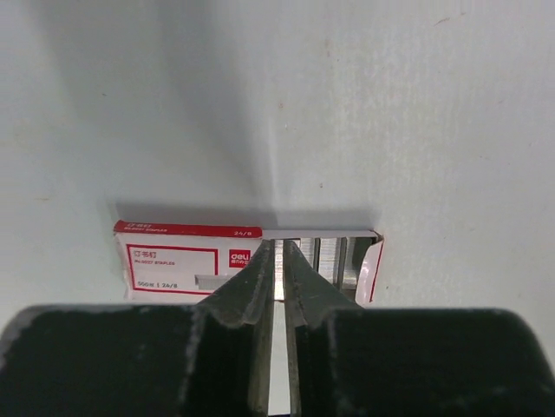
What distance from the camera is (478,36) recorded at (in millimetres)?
131

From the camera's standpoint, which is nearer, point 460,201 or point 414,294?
point 460,201

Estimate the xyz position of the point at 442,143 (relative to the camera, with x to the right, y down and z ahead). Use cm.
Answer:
(7.2, -3.0, 15.0)

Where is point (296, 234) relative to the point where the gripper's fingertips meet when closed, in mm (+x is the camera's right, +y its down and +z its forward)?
(8, -6, 17)

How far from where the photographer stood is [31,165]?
0.15 meters

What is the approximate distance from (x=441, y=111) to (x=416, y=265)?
0.261 ft

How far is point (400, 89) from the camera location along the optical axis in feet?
0.46

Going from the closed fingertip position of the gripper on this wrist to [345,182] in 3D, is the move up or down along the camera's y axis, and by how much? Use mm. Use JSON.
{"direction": "up", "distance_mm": 30}

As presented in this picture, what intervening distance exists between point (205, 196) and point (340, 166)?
64 millimetres

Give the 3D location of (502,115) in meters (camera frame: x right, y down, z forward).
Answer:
(0.096, -0.041, 0.145)

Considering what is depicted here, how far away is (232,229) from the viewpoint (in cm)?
16.4

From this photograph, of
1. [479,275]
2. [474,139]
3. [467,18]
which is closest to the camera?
[467,18]

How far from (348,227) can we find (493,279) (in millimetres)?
89

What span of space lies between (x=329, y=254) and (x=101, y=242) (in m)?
0.12

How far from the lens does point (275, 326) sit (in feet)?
0.64

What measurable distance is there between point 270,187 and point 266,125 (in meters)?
0.03

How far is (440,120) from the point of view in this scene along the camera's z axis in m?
0.15

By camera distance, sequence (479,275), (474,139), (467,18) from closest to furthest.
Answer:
(467,18)
(474,139)
(479,275)

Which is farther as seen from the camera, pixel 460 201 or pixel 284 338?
pixel 284 338

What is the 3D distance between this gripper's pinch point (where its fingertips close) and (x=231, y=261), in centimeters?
2.8

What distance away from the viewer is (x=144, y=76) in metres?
0.14

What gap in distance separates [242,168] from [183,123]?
0.03 metres

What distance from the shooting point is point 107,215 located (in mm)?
163

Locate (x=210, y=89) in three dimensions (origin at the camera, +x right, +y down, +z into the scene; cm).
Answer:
(-2.9, -5.0, 13.9)

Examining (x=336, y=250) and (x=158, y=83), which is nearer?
(x=158, y=83)

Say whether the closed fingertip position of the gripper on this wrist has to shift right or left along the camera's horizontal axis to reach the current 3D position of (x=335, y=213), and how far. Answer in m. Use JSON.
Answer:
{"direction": "right", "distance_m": 0.027}

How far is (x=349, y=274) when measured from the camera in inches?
6.76
